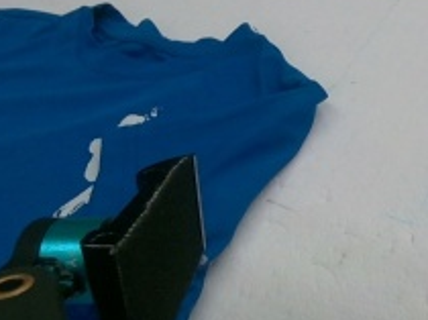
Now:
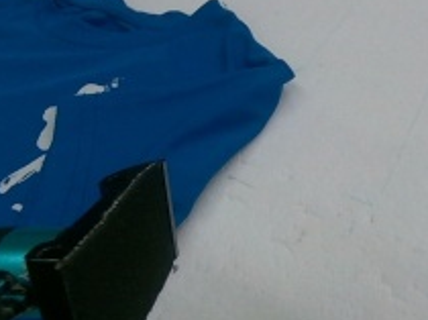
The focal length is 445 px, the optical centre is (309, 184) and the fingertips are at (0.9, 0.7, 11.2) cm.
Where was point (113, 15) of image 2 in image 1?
[149, 46]
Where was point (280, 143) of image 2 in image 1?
[316, 164]
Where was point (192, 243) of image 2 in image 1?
[235, 269]
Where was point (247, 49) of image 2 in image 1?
[280, 72]
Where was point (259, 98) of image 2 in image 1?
[293, 121]
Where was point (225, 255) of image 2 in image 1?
[267, 280]
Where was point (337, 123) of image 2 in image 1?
[372, 141]
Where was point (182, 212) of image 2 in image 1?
[224, 239]
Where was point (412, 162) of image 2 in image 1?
out of view
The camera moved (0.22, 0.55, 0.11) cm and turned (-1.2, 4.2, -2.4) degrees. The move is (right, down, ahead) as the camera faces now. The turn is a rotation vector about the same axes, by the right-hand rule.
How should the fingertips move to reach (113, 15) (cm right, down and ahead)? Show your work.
Match in image 1: (149, 46)
Lens distortion: small
With the camera's turn undone = (149, 46) rotated by (1.2, -4.2, 2.4) degrees = (116, 24)
Shift in y = 24 - 15 = 9 px, too small to triangulate
Depth by eye ≈ 28.0 cm
Right of the camera ≈ -12.4 cm
Down from the camera ≈ -10.8 cm
Offset = (right, down, depth) - fingertips = (-12.4, -10.8, 28.0) - (0.9, 0.7, 11.2) = (-13.3, -11.5, 16.8) cm
Between the fingers? no
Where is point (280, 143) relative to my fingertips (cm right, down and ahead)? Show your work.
Match in image 1: (316, 164)
Lens distortion: small
With the camera's turn undone = (316, 164) rotated by (1.2, -4.2, 2.4) degrees = (284, 154)
Shift in y = 154 - 143 = 11 px
Pixels from centre = 154 - 184 = -30 px
Depth = (focal length × move down - pixels from centre × move ahead) / shift = (445 × 0.55 - (-30) × 0.11) / 11 = (244.75 - (-3.3)) / 11 = 248.05 / 11 = 22.6 cm
Right of the camera = (x - centre x) × depth / focal length = (280 - 309) × 22.6 / 445 = -1.5 cm
Down from the camera = (y - centre y) × depth / focal length = (143 - 184) × 22.6 / 445 = -2.1 cm
Offset = (right, down, depth) - fingertips = (-1.5, -2.1, 22.6) - (0.9, 0.7, 11.2) = (-2.4, -2.8, 11.4) cm
Between the fingers? no
